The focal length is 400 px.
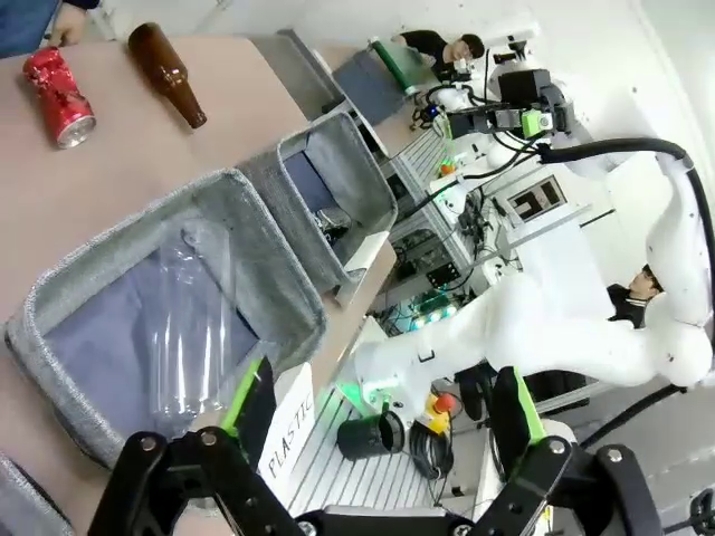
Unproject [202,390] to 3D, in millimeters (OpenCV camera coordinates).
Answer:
(-155, 97, 356)

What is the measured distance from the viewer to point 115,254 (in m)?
0.329

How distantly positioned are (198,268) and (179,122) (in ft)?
0.791

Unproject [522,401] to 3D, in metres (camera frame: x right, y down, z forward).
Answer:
(0.048, 0.035, 0.115)

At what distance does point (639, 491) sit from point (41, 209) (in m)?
0.452

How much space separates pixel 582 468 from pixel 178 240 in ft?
1.387

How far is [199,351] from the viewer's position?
37.5 cm

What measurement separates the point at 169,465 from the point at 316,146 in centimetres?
65.9

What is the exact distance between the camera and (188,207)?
0.396m

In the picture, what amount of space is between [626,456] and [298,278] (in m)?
0.370

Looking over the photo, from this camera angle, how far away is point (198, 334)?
0.384 meters

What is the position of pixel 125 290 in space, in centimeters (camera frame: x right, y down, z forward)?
(-22.7, 0.2, 33.6)

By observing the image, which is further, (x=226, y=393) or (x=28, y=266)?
(x=226, y=393)

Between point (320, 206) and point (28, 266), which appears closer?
point (28, 266)

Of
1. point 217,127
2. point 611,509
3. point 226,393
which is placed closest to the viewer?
point 611,509

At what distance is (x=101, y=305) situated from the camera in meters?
0.308

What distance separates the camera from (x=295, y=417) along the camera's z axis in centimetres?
33.9

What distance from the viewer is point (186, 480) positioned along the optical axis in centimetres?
8.7

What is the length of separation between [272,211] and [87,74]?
1.061ft

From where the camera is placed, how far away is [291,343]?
451 mm

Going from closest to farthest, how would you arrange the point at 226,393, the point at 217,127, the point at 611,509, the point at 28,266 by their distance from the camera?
the point at 611,509
the point at 28,266
the point at 226,393
the point at 217,127

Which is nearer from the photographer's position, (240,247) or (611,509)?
(611,509)

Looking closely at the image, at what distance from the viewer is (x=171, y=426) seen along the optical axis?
12.19 inches
